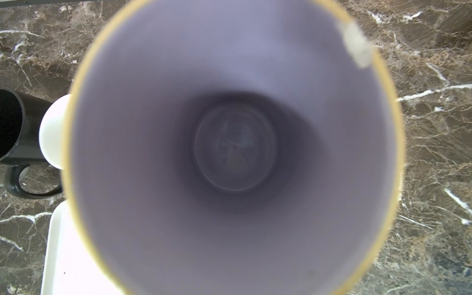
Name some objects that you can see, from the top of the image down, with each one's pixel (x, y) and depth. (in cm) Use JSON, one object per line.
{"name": "white cup", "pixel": [50, 133], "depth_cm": 19.0}
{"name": "white tray", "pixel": [69, 269], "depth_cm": 24.9}

